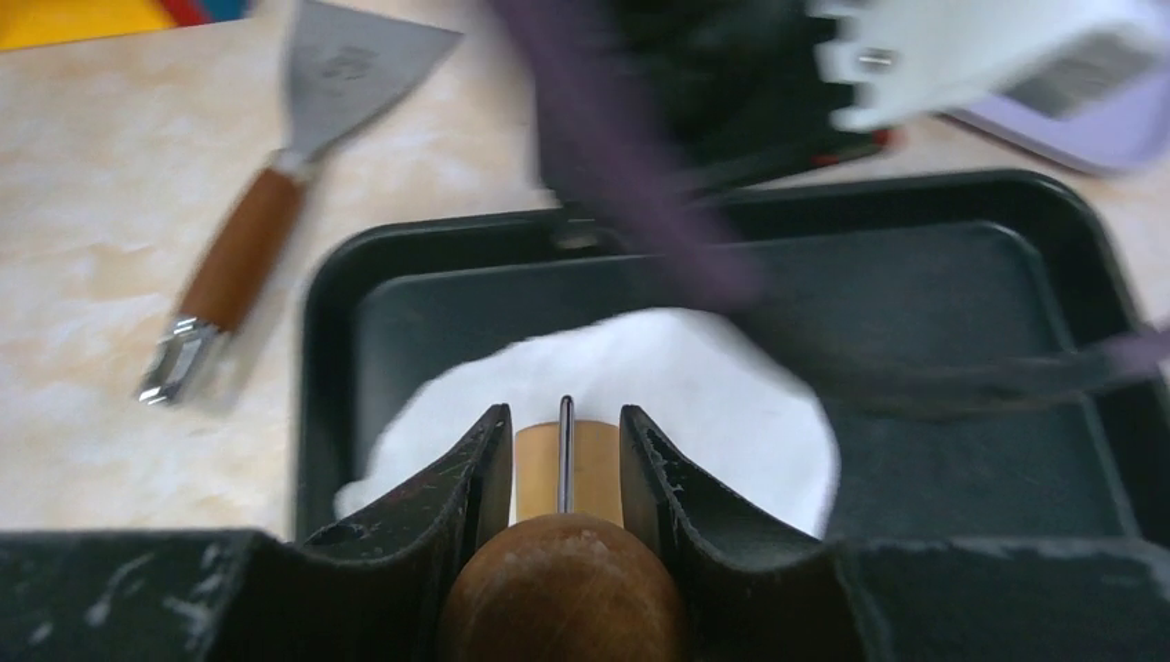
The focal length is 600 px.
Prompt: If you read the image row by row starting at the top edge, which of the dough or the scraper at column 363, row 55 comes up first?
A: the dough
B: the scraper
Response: B

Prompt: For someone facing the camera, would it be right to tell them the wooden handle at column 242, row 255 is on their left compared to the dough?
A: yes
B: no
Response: B

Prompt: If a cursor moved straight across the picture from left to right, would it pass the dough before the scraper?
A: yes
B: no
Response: B

